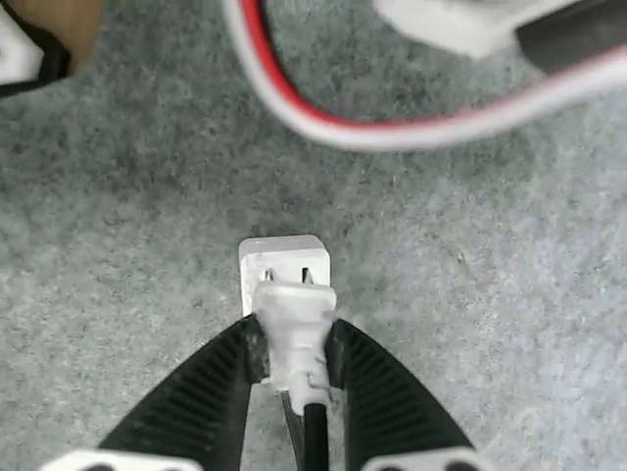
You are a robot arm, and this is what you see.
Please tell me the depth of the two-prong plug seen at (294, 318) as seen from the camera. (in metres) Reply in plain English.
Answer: The z-distance from the camera to the two-prong plug seen at (294, 318) is 0.117 m.
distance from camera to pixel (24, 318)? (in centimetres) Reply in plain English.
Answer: From where the picture was taken, pixel (24, 318) is about 16.0 cm away.
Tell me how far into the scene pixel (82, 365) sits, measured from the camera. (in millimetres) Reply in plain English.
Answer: Pixel (82, 365) appears at a camera distance of 171 mm.
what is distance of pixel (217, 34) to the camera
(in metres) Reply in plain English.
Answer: The estimated depth of pixel (217, 34) from the camera is 0.145 m.
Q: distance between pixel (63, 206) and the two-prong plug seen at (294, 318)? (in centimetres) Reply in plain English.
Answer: Measured in 3D, the distance from pixel (63, 206) to the two-prong plug seen at (294, 318) is 9.2 cm.
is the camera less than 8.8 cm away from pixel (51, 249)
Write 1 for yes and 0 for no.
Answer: 0
